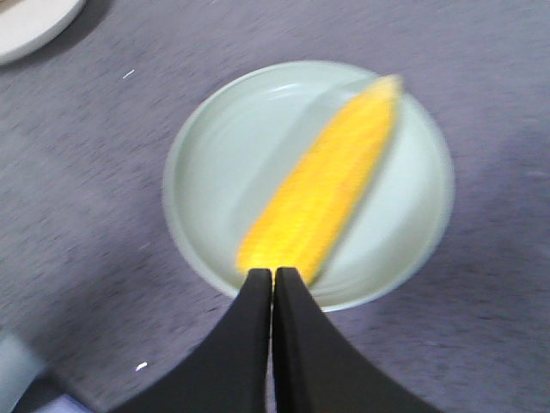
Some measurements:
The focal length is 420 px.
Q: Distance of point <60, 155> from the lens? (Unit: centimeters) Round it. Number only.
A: 34
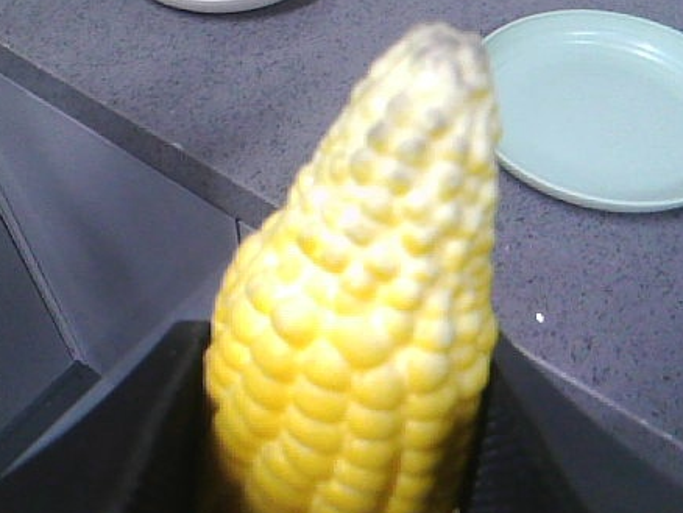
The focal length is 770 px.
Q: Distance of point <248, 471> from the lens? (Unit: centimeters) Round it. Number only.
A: 10
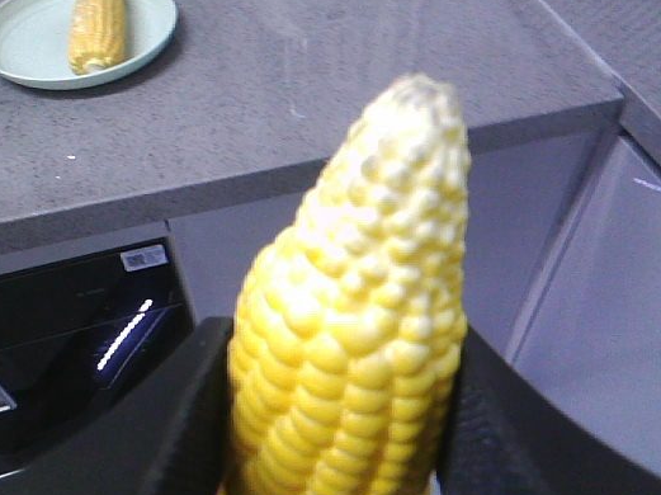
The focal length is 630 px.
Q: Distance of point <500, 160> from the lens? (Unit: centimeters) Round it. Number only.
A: 66
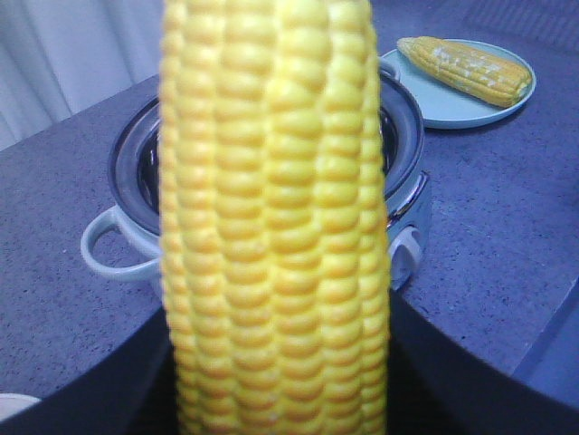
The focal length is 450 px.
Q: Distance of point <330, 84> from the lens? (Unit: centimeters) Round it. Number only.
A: 7
